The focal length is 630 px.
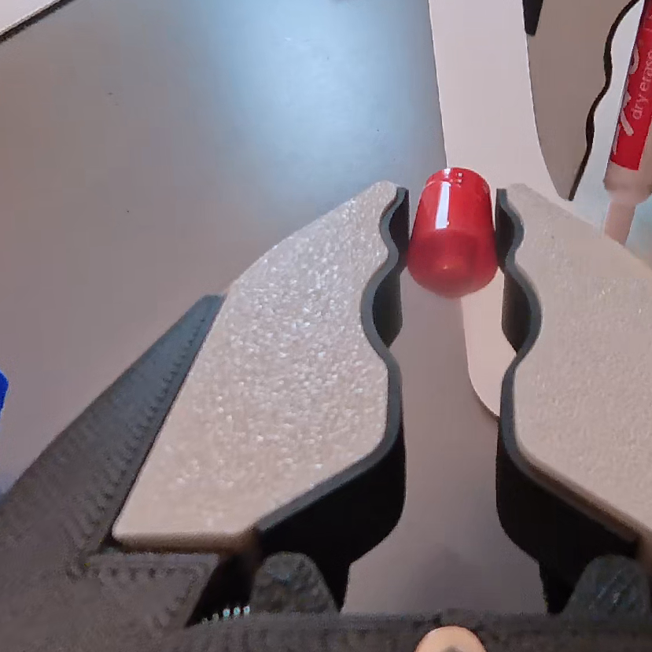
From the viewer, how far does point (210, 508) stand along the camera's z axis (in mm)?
73

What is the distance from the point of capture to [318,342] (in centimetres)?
9.0

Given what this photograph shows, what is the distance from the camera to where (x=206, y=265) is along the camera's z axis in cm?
24.1

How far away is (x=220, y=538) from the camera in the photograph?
2.76 inches

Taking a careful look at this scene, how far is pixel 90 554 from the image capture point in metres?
0.07
